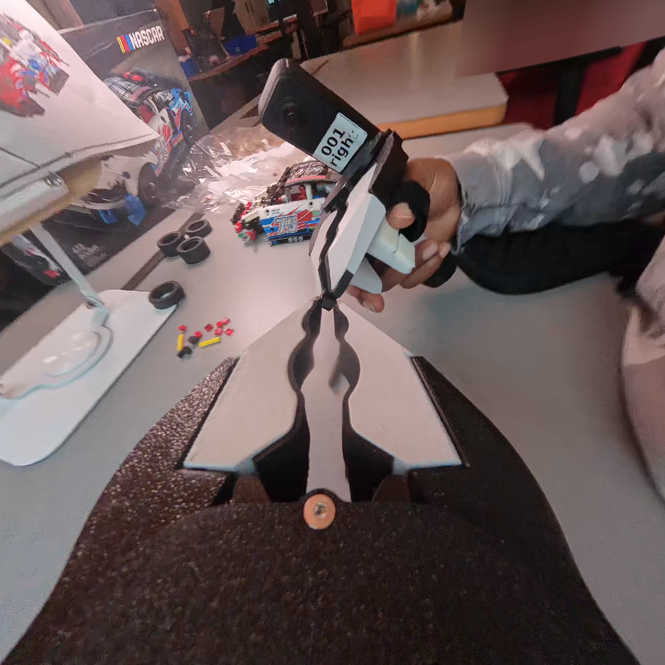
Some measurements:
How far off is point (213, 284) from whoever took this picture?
Point (213, 284) is at a depth of 15.2 inches.
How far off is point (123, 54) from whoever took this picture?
Point (123, 54) is at a depth of 17.6 inches.
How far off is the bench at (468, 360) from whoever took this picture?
The bench at (468, 360) is at a depth of 9.5 inches.
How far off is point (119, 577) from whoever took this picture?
Point (119, 577) is at a depth of 1.7 inches.
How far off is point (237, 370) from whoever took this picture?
Point (237, 370) is at a depth of 3.6 inches.
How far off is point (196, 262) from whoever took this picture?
Point (196, 262) is at a depth of 17.0 inches.
